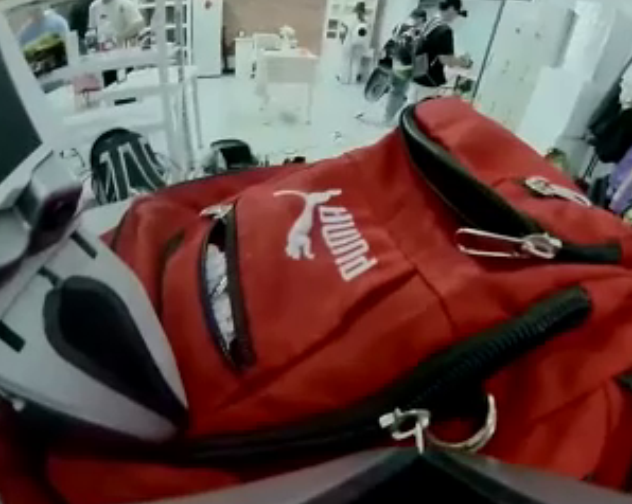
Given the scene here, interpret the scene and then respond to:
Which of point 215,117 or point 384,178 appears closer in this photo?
point 384,178

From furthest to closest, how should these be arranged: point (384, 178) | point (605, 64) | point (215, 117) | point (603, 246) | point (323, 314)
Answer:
1. point (215, 117)
2. point (605, 64)
3. point (384, 178)
4. point (323, 314)
5. point (603, 246)

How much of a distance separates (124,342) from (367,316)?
0.12 metres

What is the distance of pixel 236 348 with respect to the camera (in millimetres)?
165

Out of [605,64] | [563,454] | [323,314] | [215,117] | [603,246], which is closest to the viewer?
[563,454]

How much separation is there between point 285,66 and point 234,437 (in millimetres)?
3947

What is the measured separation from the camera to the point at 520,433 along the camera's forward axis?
9.3 centimetres

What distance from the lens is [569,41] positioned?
1942 millimetres

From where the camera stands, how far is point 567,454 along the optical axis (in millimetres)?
78

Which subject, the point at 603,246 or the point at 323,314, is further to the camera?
the point at 323,314

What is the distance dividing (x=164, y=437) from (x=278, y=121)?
13.235 ft

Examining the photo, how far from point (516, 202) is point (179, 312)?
0.633ft

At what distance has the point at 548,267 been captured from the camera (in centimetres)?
10.7

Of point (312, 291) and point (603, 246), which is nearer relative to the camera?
point (603, 246)

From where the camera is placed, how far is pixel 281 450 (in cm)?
12.5

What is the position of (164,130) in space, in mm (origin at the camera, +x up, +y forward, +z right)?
(695, 1849, -890)

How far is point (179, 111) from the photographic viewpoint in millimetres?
2098

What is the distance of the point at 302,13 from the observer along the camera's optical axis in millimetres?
5489

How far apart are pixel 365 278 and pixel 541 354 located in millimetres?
95

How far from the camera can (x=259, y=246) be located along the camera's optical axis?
193mm

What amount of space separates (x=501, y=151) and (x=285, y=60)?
12.602 feet

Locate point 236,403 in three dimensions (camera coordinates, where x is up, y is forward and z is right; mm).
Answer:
(-72, 150, -42)

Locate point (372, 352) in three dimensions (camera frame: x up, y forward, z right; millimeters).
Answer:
(-41, 125, 22)
